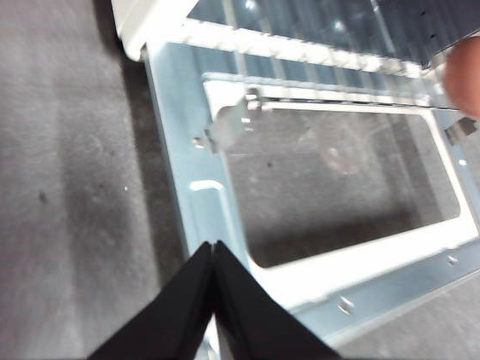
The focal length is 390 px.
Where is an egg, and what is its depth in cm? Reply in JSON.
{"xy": [461, 76], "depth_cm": 26.4}
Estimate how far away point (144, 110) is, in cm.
22.9
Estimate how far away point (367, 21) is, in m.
0.364
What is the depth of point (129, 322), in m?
0.078
